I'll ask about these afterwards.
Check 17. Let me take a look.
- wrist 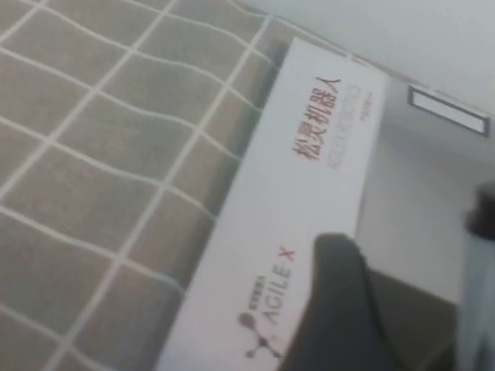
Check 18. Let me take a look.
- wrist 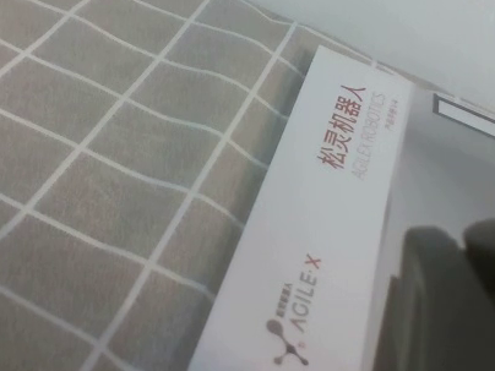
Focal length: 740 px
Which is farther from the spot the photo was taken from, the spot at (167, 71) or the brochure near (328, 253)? spot at (167, 71)
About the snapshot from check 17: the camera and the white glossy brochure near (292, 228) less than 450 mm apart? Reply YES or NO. YES
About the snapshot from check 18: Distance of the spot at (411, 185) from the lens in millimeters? 334
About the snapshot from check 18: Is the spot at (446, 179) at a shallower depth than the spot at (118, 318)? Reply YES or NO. NO
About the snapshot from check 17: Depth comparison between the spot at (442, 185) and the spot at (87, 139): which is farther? spot at (442, 185)
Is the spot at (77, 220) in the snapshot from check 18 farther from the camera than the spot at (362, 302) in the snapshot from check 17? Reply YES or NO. YES
